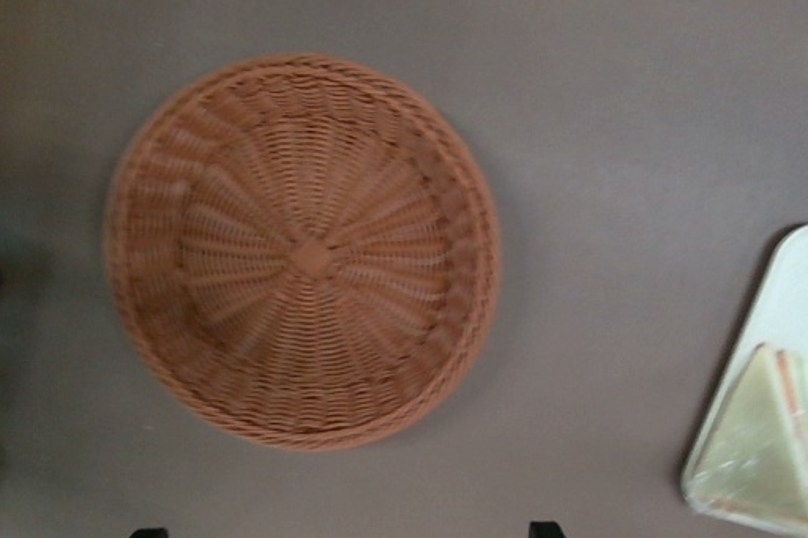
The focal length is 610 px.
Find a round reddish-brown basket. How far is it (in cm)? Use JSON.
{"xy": [303, 226], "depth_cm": 49.0}
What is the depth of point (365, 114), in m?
0.45
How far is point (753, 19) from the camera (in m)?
0.47
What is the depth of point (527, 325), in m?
0.52
